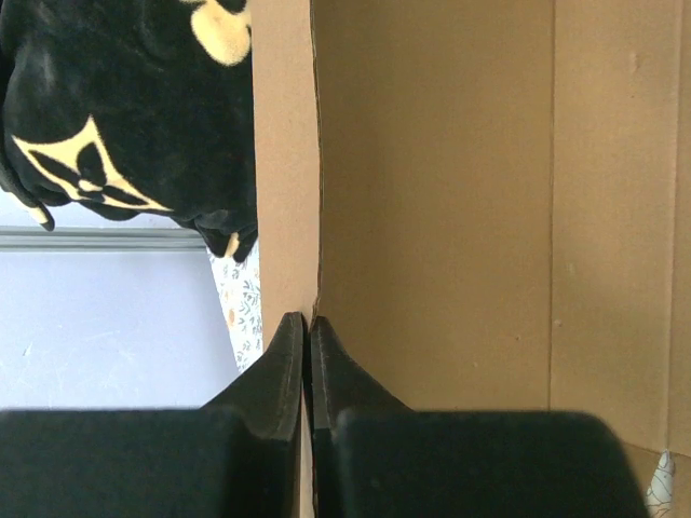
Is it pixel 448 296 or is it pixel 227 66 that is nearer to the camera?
pixel 448 296

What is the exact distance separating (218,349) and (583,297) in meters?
0.609

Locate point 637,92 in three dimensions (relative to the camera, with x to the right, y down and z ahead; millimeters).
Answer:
(144, -82, 236)

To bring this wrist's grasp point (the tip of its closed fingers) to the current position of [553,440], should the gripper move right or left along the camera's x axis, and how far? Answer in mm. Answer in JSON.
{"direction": "right", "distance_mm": 25}

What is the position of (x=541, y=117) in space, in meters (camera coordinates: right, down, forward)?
(0.113, -0.082, 0.274)

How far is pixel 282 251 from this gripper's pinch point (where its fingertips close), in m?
0.028

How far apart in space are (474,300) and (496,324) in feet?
0.067

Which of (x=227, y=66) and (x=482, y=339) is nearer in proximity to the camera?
(x=482, y=339)

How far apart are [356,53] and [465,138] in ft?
0.246

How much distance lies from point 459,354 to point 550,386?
0.072 m

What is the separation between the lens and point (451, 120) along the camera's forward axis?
246 millimetres

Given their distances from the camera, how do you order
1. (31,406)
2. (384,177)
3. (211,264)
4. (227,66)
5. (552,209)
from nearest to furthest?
(384,177) → (552,209) → (227,66) → (31,406) → (211,264)

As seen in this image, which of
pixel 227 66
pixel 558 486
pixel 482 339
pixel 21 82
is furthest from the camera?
pixel 21 82

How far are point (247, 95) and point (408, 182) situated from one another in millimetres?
230

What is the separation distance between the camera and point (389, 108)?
8.89 inches

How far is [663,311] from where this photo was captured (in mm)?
227

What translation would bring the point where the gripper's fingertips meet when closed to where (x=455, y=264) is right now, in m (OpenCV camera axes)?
(0.067, -0.017, 0.097)

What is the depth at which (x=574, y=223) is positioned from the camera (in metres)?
0.262

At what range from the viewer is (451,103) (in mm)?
246

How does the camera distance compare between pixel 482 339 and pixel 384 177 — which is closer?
pixel 384 177

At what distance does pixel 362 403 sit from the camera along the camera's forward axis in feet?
0.266

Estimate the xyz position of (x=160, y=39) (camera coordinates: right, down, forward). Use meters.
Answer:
(-0.144, -0.171, 0.353)

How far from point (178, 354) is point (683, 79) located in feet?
2.251

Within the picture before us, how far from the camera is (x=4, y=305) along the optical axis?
633 mm

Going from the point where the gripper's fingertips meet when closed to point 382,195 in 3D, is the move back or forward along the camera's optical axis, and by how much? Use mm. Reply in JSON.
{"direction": "forward", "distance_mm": 73}

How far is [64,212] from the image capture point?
694 mm

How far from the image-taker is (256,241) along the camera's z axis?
0.627 metres
